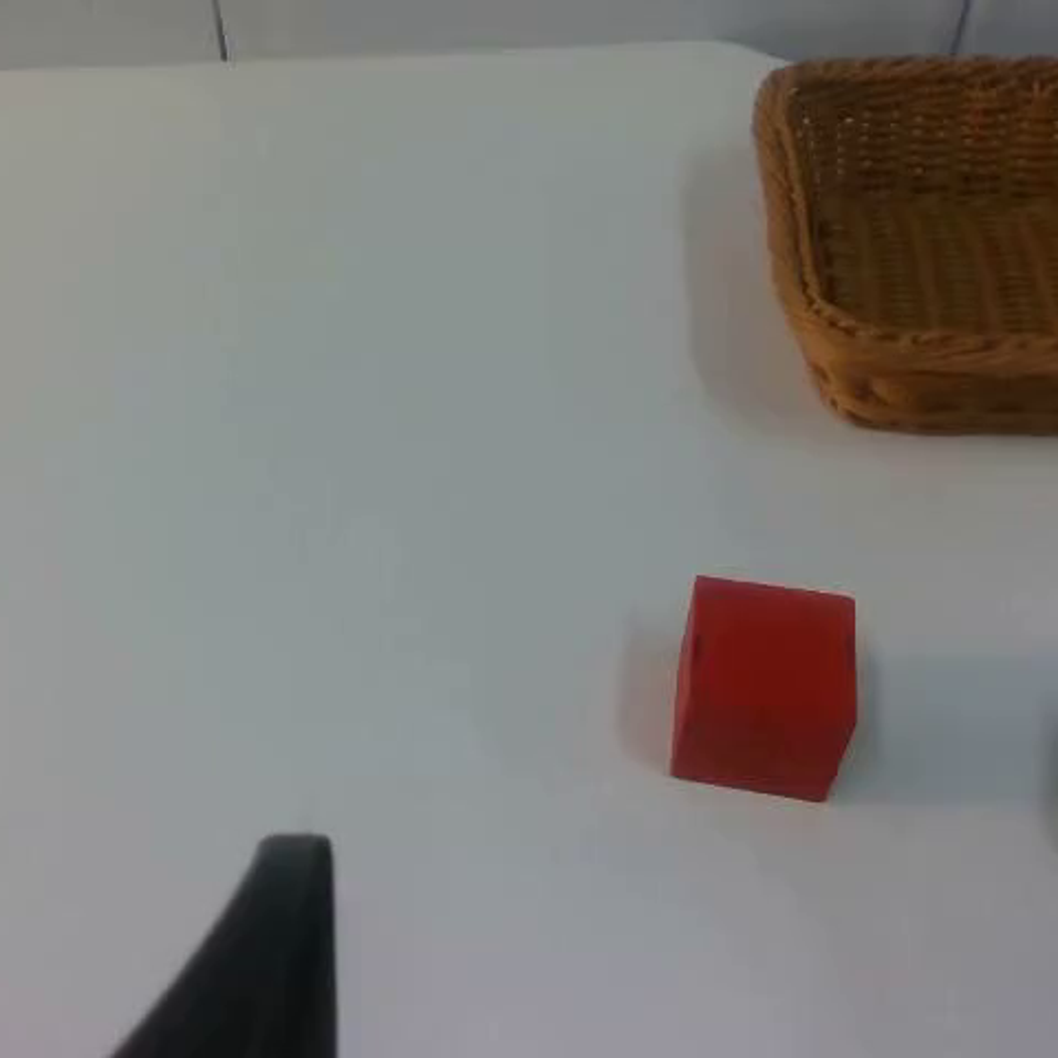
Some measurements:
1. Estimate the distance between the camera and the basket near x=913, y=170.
Roughly 61.1 cm from the viewpoint.
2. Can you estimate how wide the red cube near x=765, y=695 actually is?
Roughly 5.1 cm.
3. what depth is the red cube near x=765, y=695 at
The red cube near x=765, y=695 sits about 40.8 cm away.
